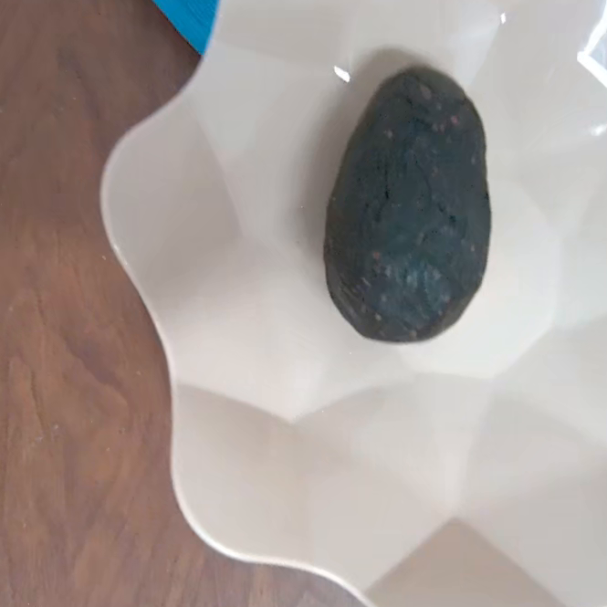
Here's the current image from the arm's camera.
In this photo, the way the fruit bowl at pixel column 536, row 471 must go, left or right, to reach the dark bumpy avocado is left.
In image terms, the vertical direction the dark bumpy avocado must move to reach the fruit bowl at pixel column 536, row 471 is down.
